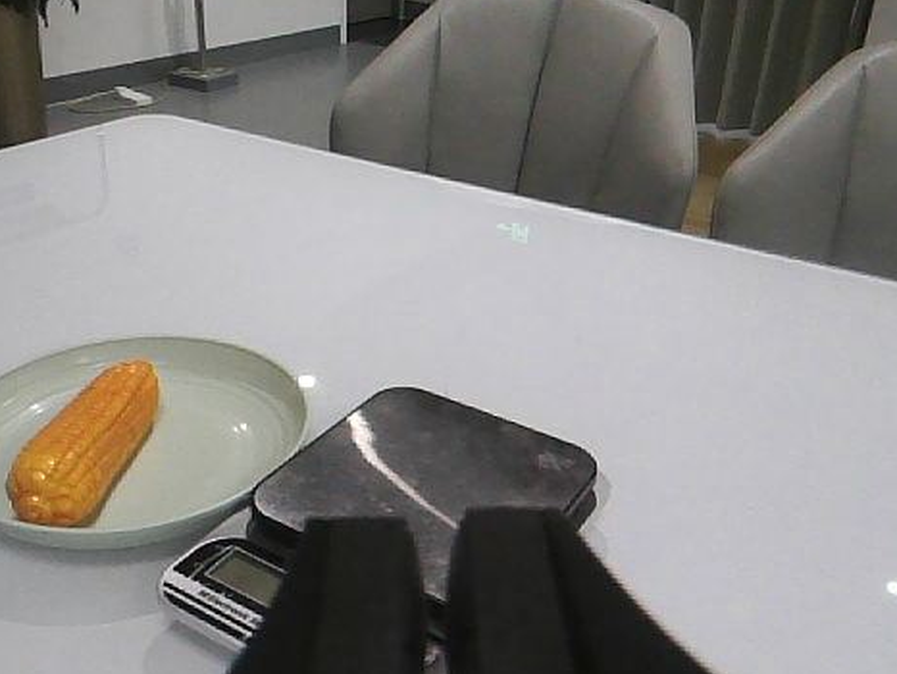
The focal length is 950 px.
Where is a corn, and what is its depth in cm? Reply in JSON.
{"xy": [62, 476], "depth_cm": 45.8}
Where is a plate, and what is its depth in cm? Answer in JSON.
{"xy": [233, 409], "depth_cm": 57.7}
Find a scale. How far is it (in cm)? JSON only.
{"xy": [422, 457], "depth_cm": 48.9}
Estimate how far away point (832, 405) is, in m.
0.630
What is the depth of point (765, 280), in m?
0.815
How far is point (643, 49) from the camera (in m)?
1.160
